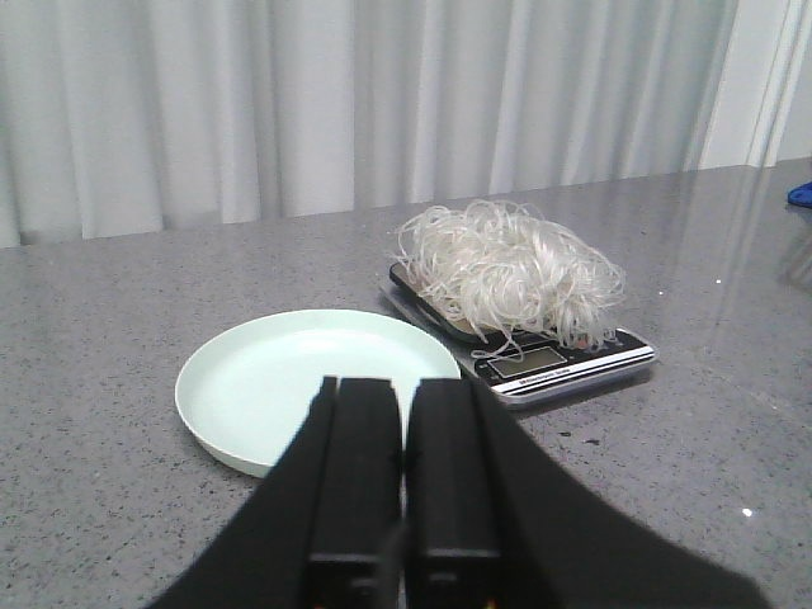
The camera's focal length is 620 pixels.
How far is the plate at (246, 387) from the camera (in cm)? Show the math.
Physical size ~ 18.3 cm
Edge pixels: (181, 419), (444, 346)
Size in pixels = sqrt((444 - 181)**2 + (419 - 346)**2) = 273 px
Distance from the camera = focal length * physical size / size in pixels = 620 * 18.3 / 273 = 41.6 cm
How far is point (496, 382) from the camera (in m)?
0.413
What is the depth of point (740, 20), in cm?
103.5
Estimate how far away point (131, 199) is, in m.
0.694
